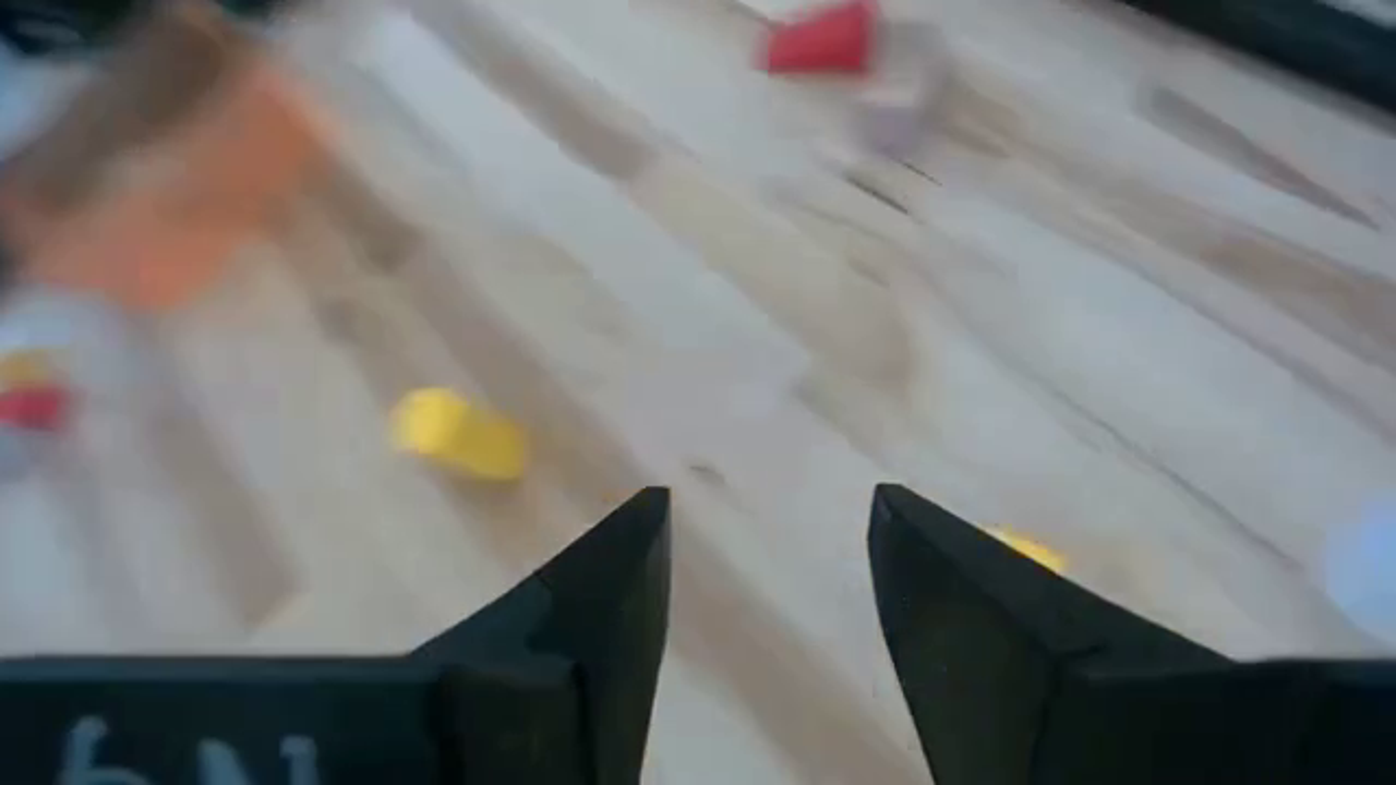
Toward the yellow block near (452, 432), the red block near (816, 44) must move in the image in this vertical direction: down.
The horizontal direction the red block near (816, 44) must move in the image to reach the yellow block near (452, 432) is left.
